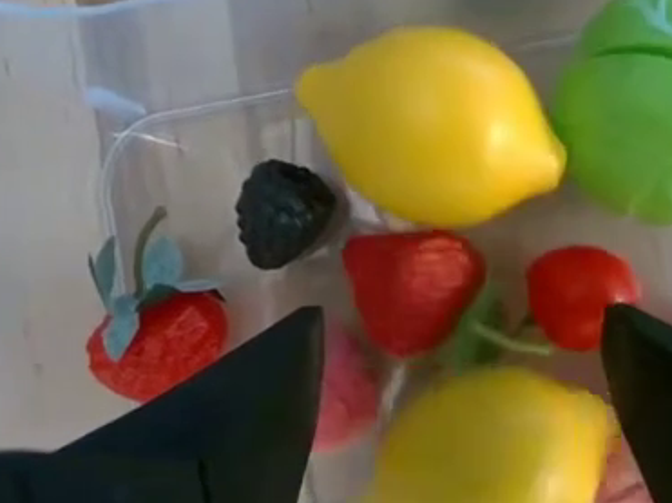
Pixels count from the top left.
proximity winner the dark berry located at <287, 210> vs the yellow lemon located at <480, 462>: the yellow lemon
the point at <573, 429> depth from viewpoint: 11.8 cm
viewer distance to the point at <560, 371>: 14.8 cm
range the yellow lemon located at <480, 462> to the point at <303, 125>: 9.7 cm
